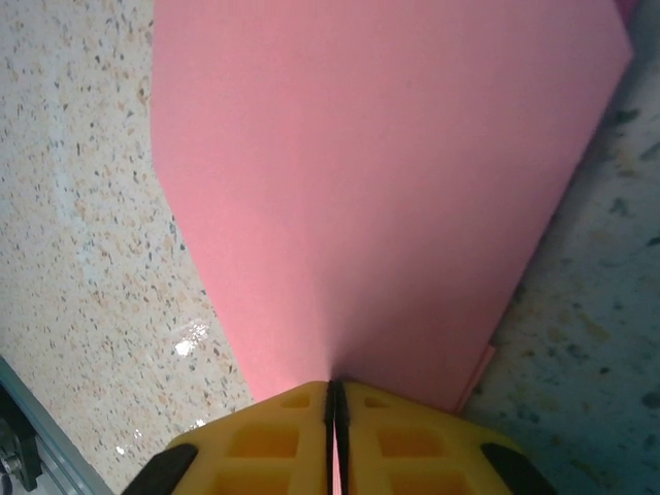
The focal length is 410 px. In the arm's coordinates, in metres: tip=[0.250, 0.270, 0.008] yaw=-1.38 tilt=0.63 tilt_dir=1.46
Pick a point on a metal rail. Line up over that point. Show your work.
Metal rail: at (64, 461)
Where the gripper would land: (339, 399)
Error right in the image ≈ -0.226 m
Error up in the image ≈ -0.146 m
Image right, in the arm's axes = (cos(yaw), sin(yaw)) = (cos(-1.38), sin(-1.38)) = (0.190, -0.982)
Image up, in the arm's axes = (-sin(yaw), cos(yaw)) = (0.982, 0.190)
Move = error right · image right + error up · image up = -0.226 · (0.190, -0.982) + (-0.146) · (0.982, 0.190) = (-0.186, 0.194) m
Goal = tip + move = (0.250, 0.270) + (-0.186, 0.194) = (0.064, 0.464) m
Distance to move = √((-0.186)² + 0.194²) = 0.269 m
Lined up before moving (within 0.02 m)? 0.269 ≥ 0.02, so no
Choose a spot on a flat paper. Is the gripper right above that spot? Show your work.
Flat paper: at (382, 186)
Where the gripper would land: (339, 399)
Error right in the image ≈ 0.010 m
Error up in the image ≈ 0.051 m
Image right, in the arm's axes = (cos(yaw), sin(yaw)) = (cos(-1.38), sin(-1.38)) = (0.190, -0.982)
Image up, in the arm's axes = (-sin(yaw), cos(yaw)) = (0.982, 0.190)
Move = error right · image right + error up · image up = 0.010 · (0.190, -0.982) + 0.051 · (0.982, 0.190) = (0.052, 0.000) m
Goal = tip + move = (0.250, 0.270) + (0.052, 0.000) = (0.302, 0.270) m
Distance to move = √(0.052² + 0.000²) = 0.052 m
Lined up (within 0.02 m)? 0.052 ≥ 0.02, so no
